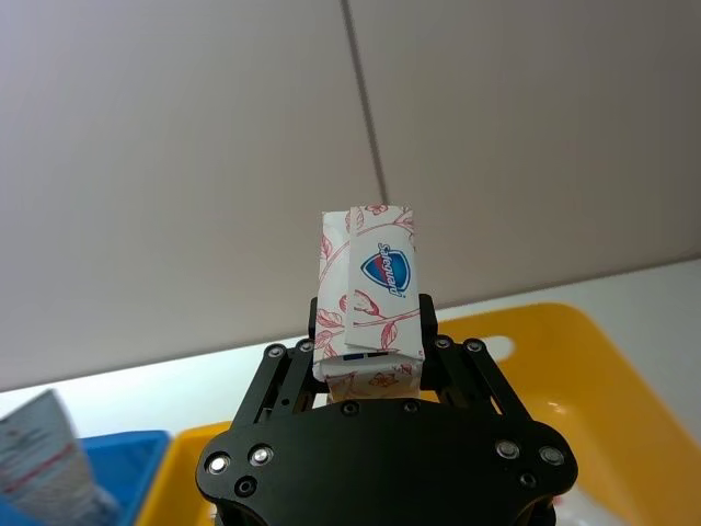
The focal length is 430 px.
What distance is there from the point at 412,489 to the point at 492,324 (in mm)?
315

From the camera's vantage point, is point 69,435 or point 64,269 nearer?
point 69,435

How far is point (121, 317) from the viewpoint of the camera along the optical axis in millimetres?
568

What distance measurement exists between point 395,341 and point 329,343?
0.071 feet

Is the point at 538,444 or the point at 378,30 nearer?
the point at 538,444

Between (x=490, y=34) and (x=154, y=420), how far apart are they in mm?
564

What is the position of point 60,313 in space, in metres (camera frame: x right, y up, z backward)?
(-0.385, -0.069, -0.562)

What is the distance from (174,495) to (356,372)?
0.323 metres

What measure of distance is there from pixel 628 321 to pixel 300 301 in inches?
15.57

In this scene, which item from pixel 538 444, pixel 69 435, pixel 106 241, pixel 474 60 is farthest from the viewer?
pixel 106 241

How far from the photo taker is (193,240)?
51.2 cm

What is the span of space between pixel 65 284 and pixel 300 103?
1.237 ft

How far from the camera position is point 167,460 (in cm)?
37.5

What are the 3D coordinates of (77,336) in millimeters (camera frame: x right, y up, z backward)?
(-378, -104, -585)

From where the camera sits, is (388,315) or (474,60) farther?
(474,60)

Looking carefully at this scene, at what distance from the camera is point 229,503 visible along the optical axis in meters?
0.099

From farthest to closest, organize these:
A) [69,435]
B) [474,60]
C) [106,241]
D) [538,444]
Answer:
1. [106,241]
2. [474,60]
3. [69,435]
4. [538,444]

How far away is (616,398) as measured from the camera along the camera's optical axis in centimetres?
33.4

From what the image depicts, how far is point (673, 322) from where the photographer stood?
1.568 ft

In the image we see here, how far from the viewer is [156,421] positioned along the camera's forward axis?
51.7 cm

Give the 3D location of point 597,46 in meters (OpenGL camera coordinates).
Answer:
(0.239, 0.210, -0.415)

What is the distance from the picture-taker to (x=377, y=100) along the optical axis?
1.437ft

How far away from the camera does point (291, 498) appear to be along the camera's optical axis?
0.097 metres
